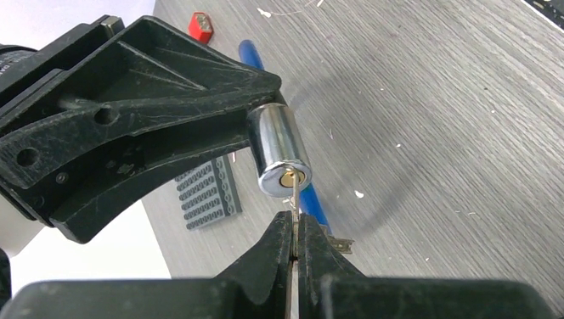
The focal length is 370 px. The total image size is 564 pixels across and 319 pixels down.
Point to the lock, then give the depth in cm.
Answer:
(279, 148), 16.1 cm

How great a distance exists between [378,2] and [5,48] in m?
0.255

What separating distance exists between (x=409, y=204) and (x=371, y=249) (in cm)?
6.2

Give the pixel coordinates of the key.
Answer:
(296, 202)

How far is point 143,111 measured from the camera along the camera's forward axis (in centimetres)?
16.4

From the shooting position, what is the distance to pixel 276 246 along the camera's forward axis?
103 millimetres

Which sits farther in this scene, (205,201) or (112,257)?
(112,257)

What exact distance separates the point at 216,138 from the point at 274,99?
0.040 metres

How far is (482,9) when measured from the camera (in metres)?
0.239

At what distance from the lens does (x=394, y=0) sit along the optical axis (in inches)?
11.44

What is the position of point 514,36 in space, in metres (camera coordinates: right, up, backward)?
(0.146, 0.077, -0.225)

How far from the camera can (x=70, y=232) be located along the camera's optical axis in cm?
17.6

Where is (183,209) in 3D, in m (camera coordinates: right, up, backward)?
(-0.158, -0.080, -0.596)

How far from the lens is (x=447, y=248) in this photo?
0.273 meters

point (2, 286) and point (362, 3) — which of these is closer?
point (2, 286)

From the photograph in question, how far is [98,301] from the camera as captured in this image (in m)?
0.033

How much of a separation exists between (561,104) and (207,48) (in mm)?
205

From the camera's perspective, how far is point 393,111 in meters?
0.300

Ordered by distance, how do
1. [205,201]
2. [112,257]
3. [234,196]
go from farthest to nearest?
[112,257] > [205,201] > [234,196]
